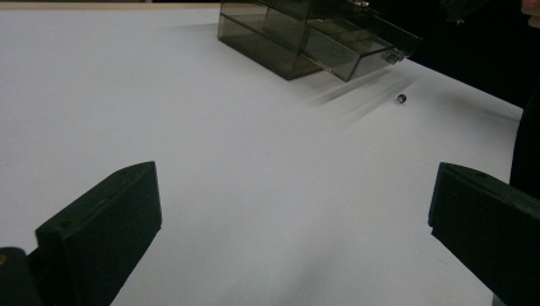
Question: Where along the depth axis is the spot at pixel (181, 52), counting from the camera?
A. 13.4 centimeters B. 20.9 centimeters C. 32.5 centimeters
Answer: C

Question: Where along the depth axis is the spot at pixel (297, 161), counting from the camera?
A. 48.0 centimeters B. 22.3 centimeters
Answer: B

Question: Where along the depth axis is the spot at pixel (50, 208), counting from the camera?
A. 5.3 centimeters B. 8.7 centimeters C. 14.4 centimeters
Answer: C

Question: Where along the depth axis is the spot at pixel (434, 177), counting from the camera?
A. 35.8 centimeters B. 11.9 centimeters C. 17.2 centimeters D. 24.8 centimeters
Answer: D

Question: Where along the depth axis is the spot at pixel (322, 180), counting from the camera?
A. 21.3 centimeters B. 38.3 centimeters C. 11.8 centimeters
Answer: A

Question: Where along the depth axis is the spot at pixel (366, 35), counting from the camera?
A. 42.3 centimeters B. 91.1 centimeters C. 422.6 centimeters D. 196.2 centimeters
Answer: A

